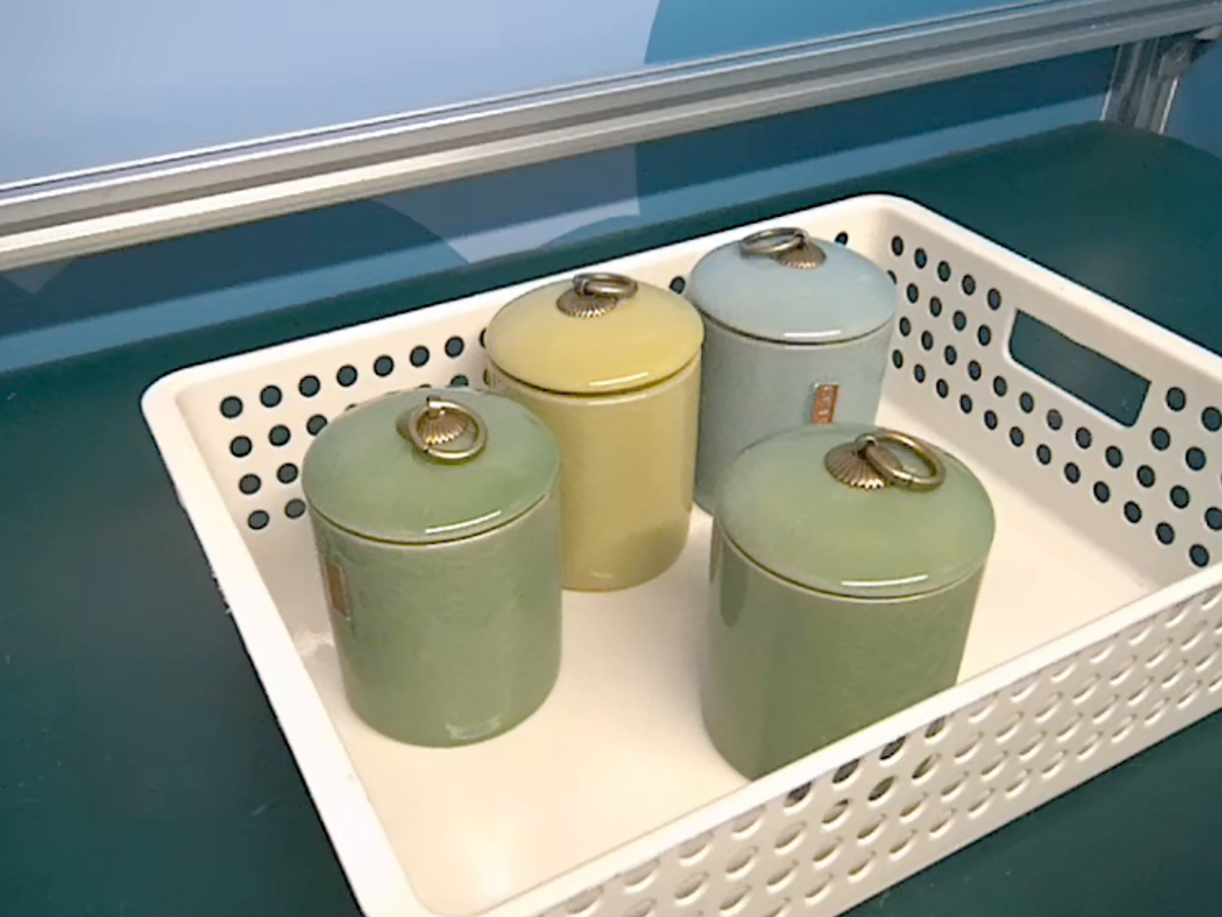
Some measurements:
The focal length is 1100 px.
Query: When the green canister seen at [432, 474] is moved to the white basket seen at [674, 891], does it go right or left in the photo? Return JSON.
Result: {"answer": "right"}
Query: Is the green canister seen at [432, 474] too broad to fit between fingers with a 4 cm opening? Return JSON.
Result: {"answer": true}
Query: Up or down: where is the white basket seen at [674, 891] in the image relative to the yellow canister seen at [587, 344]? Return JSON.
Result: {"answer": "down"}
Query: does moving the yellow canister seen at [587, 344] to the white basket seen at [674, 891] mean bringing it closer to the camera or farther from the camera? Return JSON.
Result: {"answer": "closer"}
Query: In the image, should the white basket seen at [674, 891] move up or down to reach the green canister seen at [432, 474]? Return JSON.
Result: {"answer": "up"}
